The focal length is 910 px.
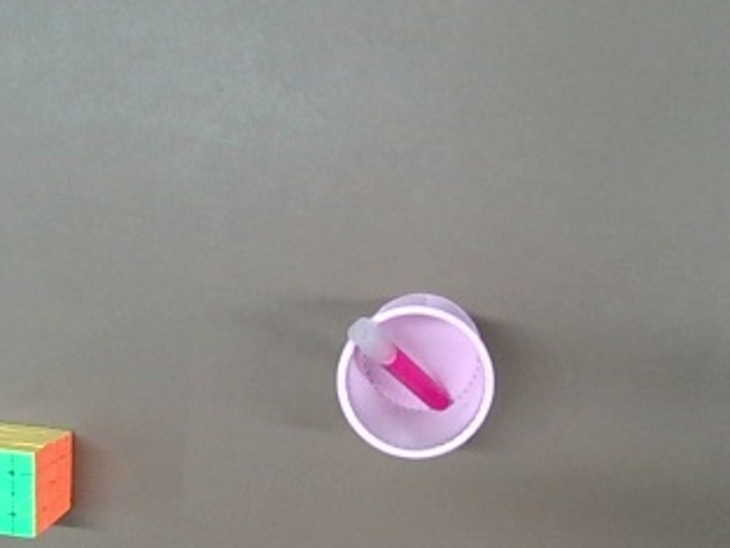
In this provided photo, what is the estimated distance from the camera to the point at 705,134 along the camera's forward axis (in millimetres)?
581

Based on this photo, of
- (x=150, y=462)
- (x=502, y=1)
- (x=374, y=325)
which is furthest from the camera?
(x=150, y=462)

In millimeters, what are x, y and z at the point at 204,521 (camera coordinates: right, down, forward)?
(-116, 177, 636)

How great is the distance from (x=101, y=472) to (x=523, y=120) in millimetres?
379

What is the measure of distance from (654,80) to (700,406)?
0.704ft

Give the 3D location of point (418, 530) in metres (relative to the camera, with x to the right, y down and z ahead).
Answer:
(0.038, 0.181, 0.620)

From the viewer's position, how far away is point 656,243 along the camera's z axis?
0.589m

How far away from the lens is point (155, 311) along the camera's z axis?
62.6cm

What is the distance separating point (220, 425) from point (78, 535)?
138mm

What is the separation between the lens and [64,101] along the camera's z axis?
0.621 m

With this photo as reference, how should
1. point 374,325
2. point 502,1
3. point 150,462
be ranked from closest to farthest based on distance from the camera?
1. point 374,325
2. point 502,1
3. point 150,462

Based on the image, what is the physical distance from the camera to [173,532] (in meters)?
0.639

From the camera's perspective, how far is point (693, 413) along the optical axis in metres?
0.595

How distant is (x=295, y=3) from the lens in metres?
0.600

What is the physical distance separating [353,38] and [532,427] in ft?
0.920

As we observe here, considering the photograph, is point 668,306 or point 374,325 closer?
point 374,325

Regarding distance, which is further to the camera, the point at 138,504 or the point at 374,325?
the point at 138,504

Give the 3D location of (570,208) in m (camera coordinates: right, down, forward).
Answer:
(0.133, -0.041, 0.593)

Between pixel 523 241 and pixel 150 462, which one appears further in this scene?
pixel 150 462

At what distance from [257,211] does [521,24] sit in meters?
0.206

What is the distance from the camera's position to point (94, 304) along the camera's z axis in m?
0.631

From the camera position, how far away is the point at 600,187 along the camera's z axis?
1.936ft

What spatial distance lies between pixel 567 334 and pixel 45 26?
1.301 ft
